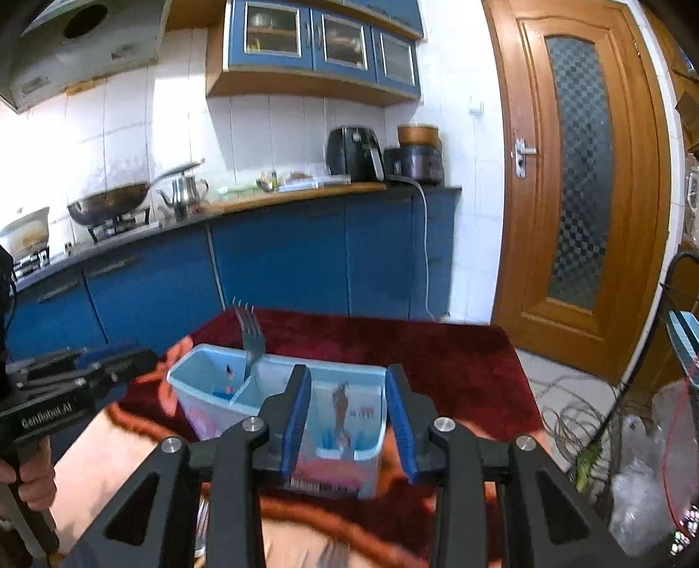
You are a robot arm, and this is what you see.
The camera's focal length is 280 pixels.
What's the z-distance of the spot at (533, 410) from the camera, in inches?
10.3 inches.
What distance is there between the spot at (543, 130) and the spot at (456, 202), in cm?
65.2 centimetres.
